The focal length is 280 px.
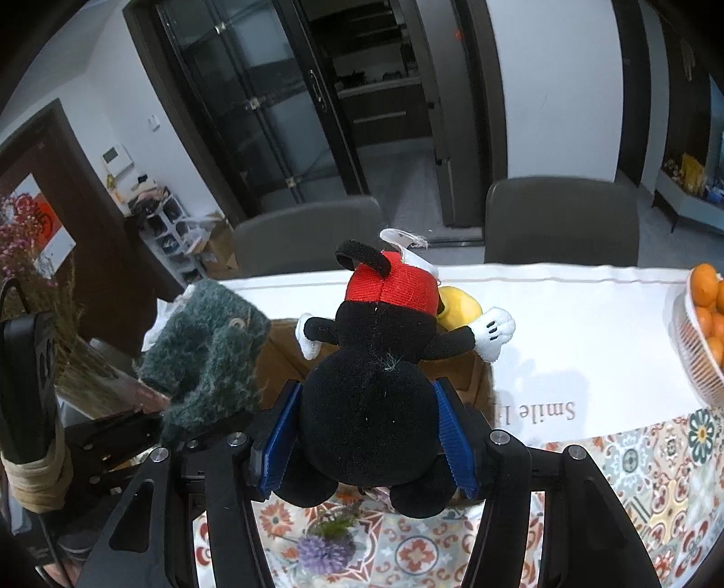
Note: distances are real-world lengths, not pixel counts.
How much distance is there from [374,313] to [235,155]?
1.66 metres

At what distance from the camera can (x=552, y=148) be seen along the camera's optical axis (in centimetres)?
84.3

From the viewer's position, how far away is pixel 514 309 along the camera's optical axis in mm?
381

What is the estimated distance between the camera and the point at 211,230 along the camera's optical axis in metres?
1.44

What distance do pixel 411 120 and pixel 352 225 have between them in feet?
9.07

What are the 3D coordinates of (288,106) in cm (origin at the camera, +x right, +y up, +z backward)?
(-37.0, 97.8, -103.2)

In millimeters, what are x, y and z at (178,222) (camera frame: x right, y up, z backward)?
(-1181, 560, -1393)

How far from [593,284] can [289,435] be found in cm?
50.3

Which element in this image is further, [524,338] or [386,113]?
[386,113]

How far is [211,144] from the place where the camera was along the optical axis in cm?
120.3

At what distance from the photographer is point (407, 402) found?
100 mm

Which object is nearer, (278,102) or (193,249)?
(278,102)

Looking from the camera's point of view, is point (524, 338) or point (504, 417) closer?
point (504, 417)

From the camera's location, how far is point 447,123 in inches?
43.22

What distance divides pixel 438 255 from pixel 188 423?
162.0 cm

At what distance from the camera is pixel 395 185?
2.21m

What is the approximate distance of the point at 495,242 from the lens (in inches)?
17.96

